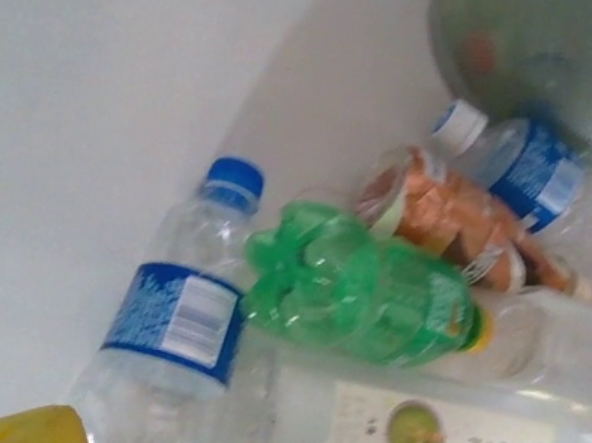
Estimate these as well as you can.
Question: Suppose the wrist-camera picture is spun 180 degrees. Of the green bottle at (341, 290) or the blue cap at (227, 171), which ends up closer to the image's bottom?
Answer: the blue cap

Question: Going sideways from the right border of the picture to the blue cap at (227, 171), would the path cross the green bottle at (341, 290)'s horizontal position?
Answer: yes

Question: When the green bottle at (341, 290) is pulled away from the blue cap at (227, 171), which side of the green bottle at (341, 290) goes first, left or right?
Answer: right

